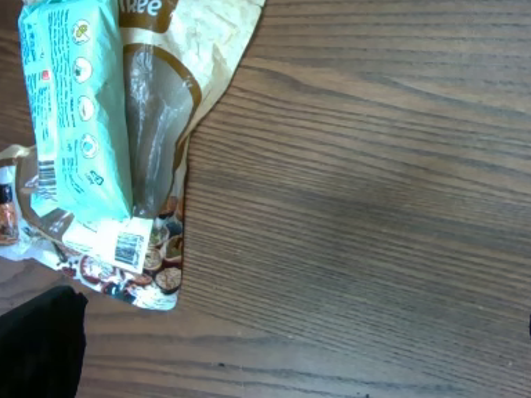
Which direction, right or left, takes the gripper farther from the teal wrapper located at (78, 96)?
right
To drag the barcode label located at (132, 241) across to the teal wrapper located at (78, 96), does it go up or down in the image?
up
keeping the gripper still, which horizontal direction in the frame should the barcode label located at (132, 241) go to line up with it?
right
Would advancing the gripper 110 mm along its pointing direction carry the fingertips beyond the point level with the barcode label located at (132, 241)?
no
